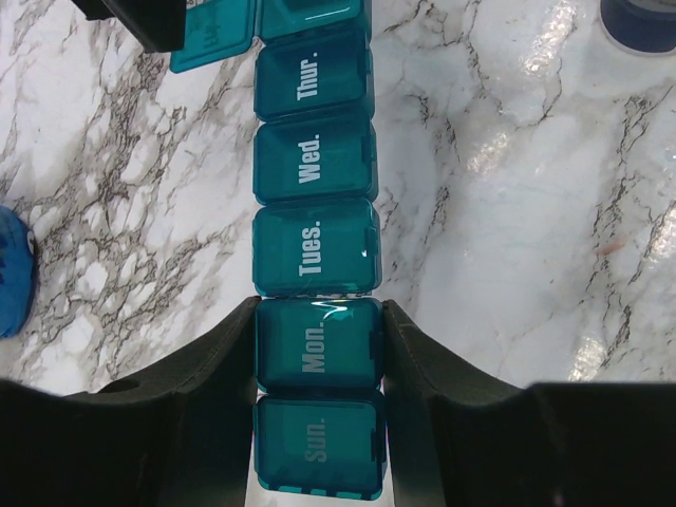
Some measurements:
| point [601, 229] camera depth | 19.1 cm. |
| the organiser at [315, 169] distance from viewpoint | 12.6 cm. |
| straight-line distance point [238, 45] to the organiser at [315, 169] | 5.7 cm. |
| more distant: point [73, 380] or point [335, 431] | Point [73, 380]. |
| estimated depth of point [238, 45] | 14.3 cm. |
